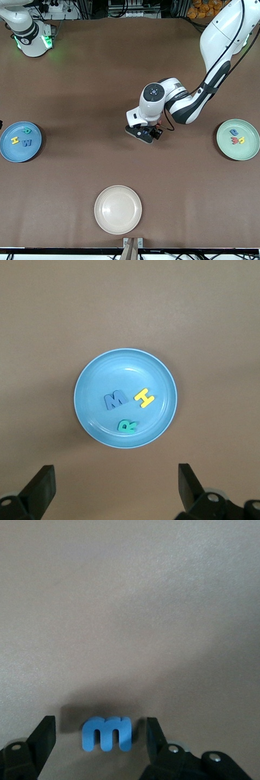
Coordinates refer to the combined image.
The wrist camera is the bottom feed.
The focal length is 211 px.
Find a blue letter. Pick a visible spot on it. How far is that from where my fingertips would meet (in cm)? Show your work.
Where the fingertips would meet: pixel (100, 731), depth ≈ 16.4 cm
Blue letter: pixel (107, 733), depth ≈ 15.0 cm
Forward = object depth - fingertip depth = 15.0 - 16.4 = -1.4 cm
Right of the fingertips ≈ 0.6 cm
Down from the fingertips ≈ -0.4 cm
Total distance = √(forward² + right² + down²) = √((-1.4)² + 0.6² + (-0.4)²) = 1.6 cm
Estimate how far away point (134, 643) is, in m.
0.155
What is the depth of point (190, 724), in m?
0.157
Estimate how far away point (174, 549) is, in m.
0.152
